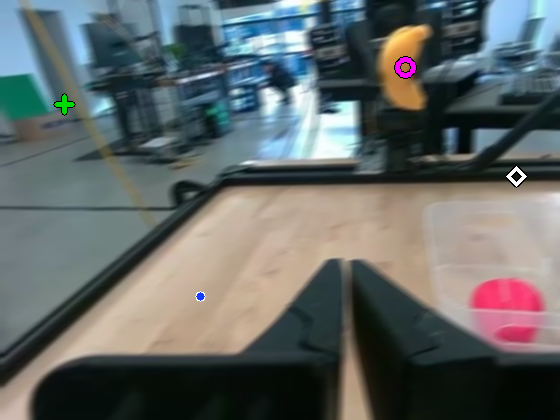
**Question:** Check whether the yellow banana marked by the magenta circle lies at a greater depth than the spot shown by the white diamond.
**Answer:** no

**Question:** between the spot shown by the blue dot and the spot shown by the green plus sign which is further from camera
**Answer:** spot shown by the green plus sign

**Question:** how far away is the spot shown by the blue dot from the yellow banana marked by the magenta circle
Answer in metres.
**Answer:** 0.335

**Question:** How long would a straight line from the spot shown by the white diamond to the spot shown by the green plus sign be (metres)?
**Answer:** 7.244

